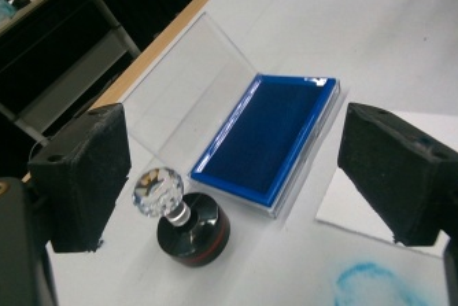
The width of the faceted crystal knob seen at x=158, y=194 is 0.030m.
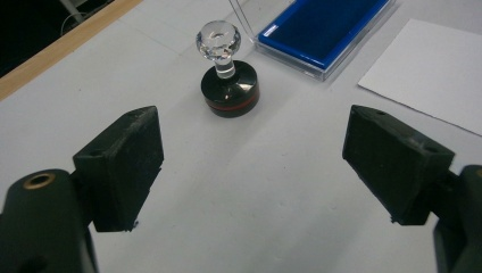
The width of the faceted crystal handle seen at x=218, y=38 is 0.030m.
